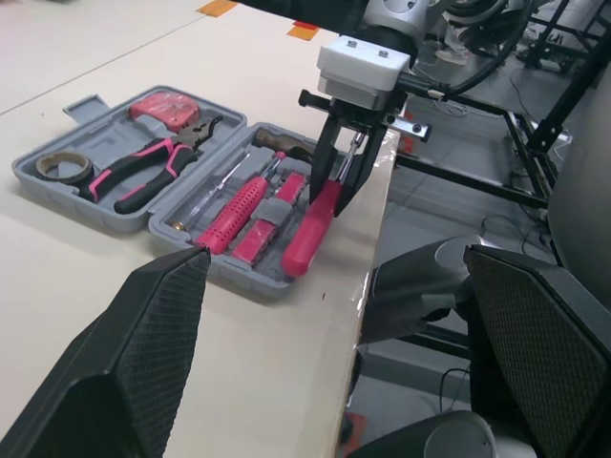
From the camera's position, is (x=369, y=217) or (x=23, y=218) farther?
(x=369, y=217)

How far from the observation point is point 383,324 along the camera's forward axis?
503mm

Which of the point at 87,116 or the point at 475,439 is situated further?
the point at 87,116

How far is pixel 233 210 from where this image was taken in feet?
0.968

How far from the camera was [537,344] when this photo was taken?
71 mm

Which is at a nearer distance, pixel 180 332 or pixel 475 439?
pixel 180 332

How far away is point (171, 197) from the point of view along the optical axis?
0.296 m

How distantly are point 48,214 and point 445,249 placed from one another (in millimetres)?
402

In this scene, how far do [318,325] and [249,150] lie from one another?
7.92 inches

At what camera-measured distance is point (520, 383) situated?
2.97 inches

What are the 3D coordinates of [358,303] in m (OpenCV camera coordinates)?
(0.038, 0.055, 0.274)

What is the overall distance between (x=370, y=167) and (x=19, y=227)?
10.10 inches

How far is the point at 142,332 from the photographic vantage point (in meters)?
0.063

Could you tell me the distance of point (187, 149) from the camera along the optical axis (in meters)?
0.343

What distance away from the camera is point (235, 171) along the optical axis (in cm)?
34.6

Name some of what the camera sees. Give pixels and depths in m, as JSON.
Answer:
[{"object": "hammer", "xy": [311, 223], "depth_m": 0.280}]

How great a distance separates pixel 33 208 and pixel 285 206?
190mm

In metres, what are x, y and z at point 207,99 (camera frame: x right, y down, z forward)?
(-0.109, -0.143, 0.417)
